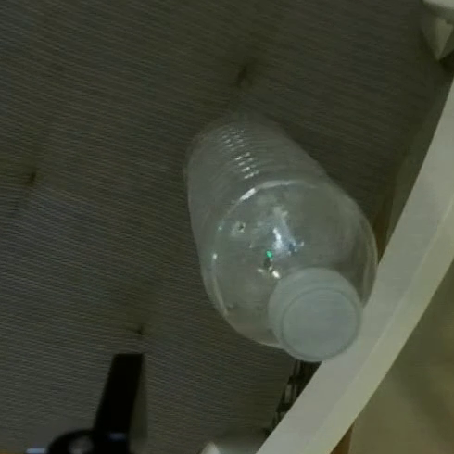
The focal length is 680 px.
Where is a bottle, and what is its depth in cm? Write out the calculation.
Pixel: (280, 227)
Edges: (211, 299), (334, 183)
Size in the image = sqrt((334 - 211)**2 + (299 - 183)**2) = 169 px
Physical size ~ 6.0 cm
Distance from the camera = focal length * physical size / size in the image = 680 * 6.0 / 169 = 24.1 cm
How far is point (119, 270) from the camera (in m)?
0.40
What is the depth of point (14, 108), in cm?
34.9
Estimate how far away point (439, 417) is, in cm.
82.3
